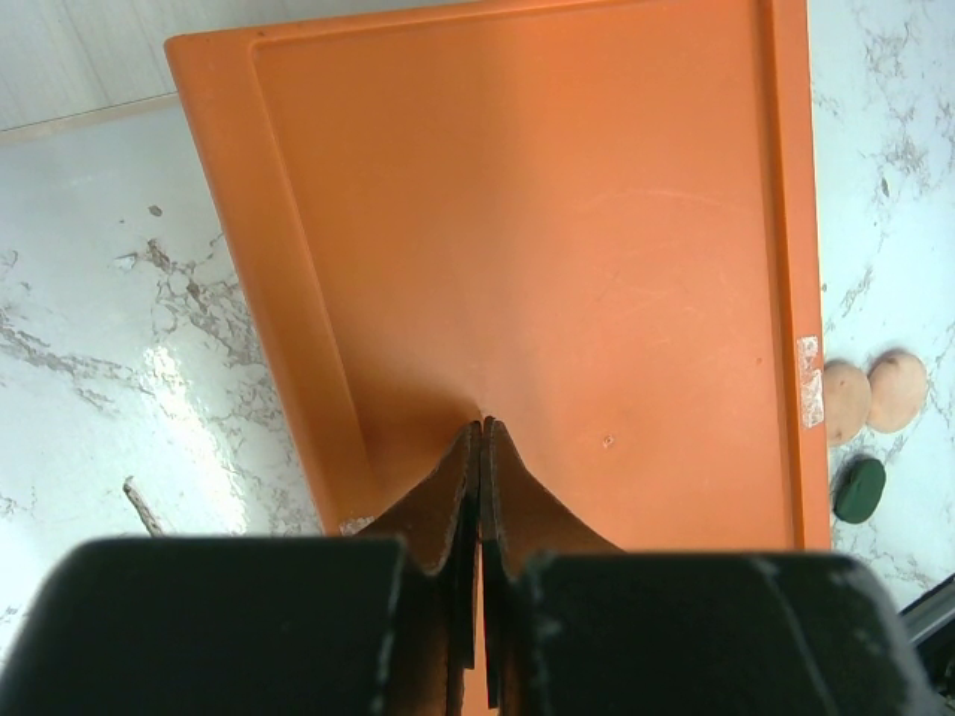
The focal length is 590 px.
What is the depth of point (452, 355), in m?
0.146
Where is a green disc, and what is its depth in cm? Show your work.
Pixel: (863, 481)
Opposite edges: (848, 522), (873, 459)
Size in the image = √((873 - 848)² + (522 - 459)²) = 68 px
Real size ≈ 5.1 cm
Distance from the camera = focal length × real size / size in the image = 590 × 5.1 / 68 = 44.2 cm
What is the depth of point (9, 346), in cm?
23.0
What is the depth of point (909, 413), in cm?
42.9
